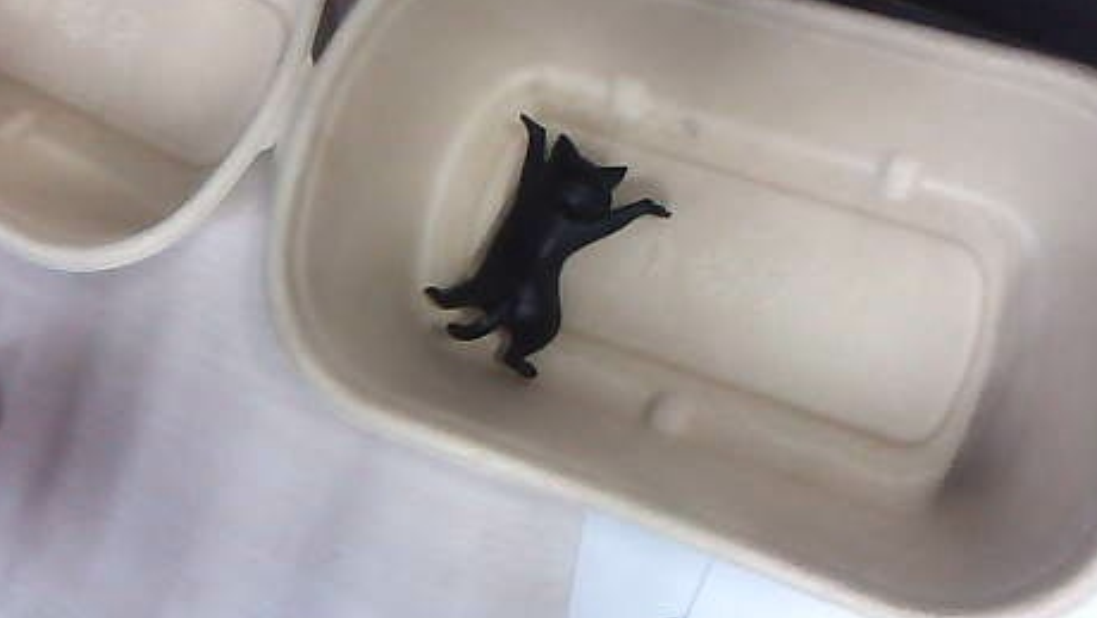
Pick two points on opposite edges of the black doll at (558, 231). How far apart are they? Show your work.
Physical size ≈ 4.8 cm
Edges: (501, 336), (597, 162)
Size in the image = √((597 − 501)² + (336 − 162)²) = 199 px
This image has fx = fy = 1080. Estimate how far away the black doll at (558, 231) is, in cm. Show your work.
Depth = focal length × physical size / size in the image = 1080 × 4.8 / 199 = 26.1 cm
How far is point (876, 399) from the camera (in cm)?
25.8
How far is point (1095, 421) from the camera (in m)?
0.222
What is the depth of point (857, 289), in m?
0.262
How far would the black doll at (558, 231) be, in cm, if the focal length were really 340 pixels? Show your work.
Depth = focal length × physical size / size in the image = 340 × 4.8 / 199 = 8.2 cm
